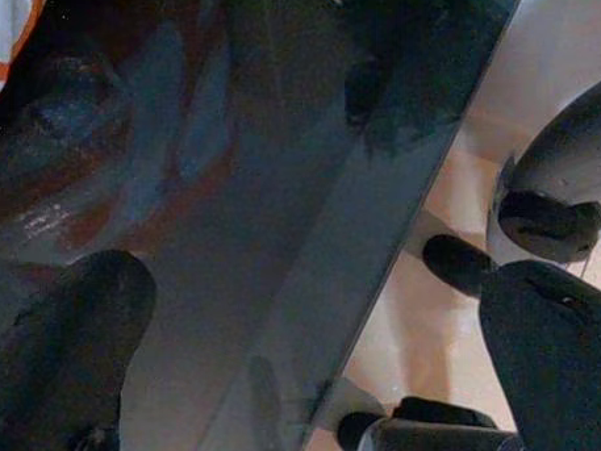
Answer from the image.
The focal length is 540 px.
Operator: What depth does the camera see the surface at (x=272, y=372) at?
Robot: 0.234 m or so.
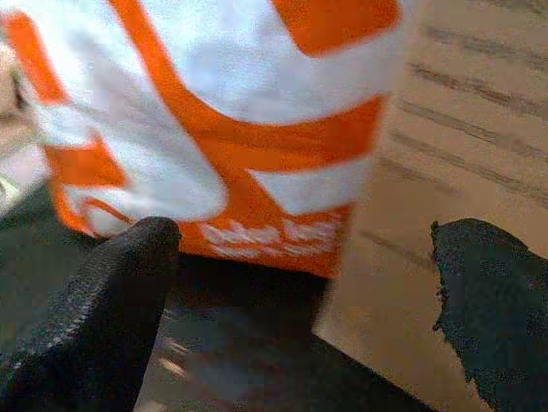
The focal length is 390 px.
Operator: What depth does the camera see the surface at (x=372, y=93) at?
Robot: 0.206 m or so.
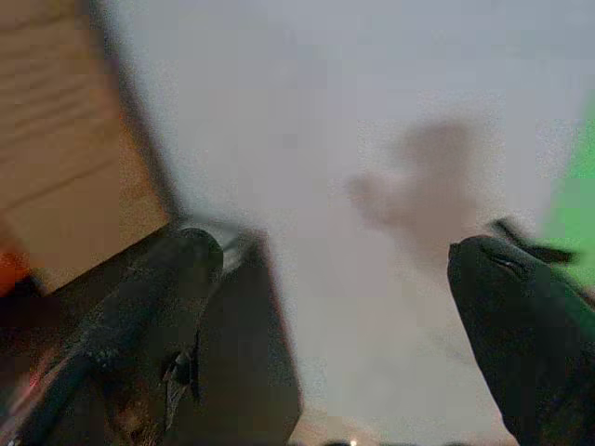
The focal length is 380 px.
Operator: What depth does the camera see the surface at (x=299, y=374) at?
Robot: 0.824 m or so.
